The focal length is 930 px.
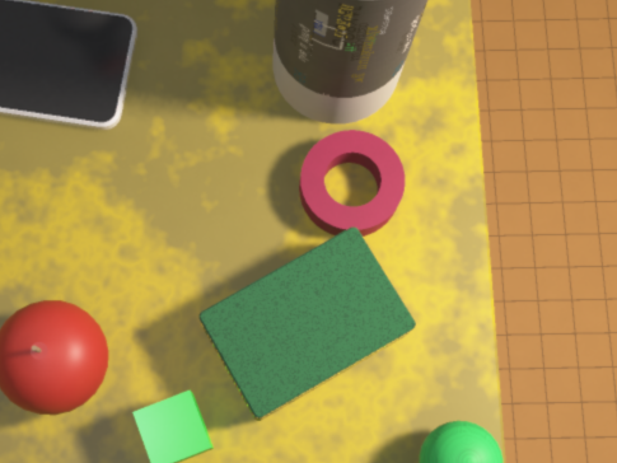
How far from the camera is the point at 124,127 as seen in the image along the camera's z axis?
0.547 meters

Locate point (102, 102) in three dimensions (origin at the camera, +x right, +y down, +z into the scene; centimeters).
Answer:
(-12.1, -7.6, 54.2)

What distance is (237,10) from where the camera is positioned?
57.0cm

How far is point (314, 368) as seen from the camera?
0.483 meters

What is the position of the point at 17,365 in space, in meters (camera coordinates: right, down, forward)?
(-0.146, 0.067, 0.456)

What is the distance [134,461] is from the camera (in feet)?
1.641

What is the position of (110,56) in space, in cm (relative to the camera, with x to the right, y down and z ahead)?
(-11.8, -10.4, 54.9)

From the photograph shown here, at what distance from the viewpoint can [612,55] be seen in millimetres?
1356

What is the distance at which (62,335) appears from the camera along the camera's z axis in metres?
0.462

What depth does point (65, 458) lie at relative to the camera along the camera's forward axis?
498 mm

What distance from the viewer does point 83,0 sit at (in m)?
0.566

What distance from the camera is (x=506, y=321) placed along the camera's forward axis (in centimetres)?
125.2
